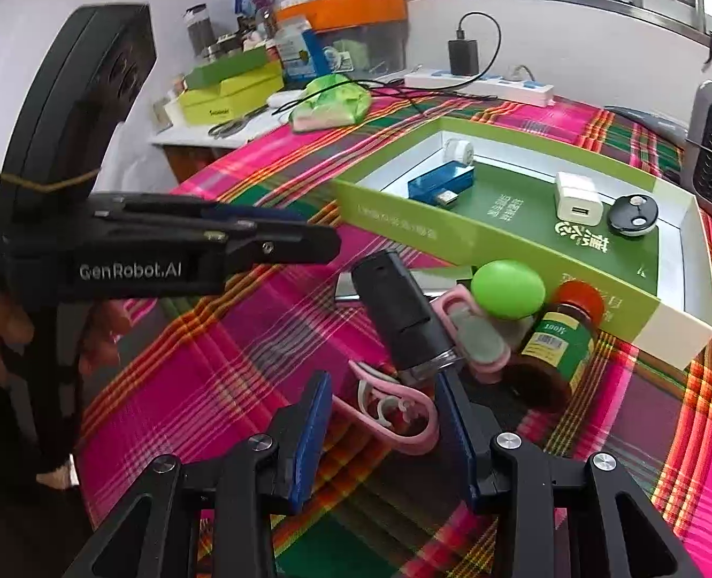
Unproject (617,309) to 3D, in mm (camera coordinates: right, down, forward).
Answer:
(121, 9, 117)

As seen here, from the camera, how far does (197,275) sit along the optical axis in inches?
3.49

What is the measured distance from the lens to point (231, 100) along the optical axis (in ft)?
1.777

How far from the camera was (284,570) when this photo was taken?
3.58 inches

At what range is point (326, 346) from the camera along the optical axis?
163mm

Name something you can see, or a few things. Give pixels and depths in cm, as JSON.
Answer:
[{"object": "black round fob", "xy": [634, 214], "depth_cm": 15.8}, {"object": "white charger", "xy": [576, 198], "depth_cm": 17.4}, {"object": "green box", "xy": [495, 245], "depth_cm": 15.0}]

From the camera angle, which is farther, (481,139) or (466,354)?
(481,139)

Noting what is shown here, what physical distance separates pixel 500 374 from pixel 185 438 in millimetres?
152

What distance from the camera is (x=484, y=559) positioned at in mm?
81

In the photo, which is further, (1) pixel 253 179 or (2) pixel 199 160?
(2) pixel 199 160

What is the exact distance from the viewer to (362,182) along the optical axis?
0.756 feet

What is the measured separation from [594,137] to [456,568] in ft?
1.428

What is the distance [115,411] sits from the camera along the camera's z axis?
0.156 m

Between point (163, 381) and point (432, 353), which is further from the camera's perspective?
point (163, 381)

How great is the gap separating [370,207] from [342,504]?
0.533 feet

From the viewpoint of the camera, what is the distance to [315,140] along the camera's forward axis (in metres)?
0.372

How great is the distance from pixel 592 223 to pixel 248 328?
0.233 metres

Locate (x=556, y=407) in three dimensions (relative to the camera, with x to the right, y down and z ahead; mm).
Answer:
(78, 47, 106)
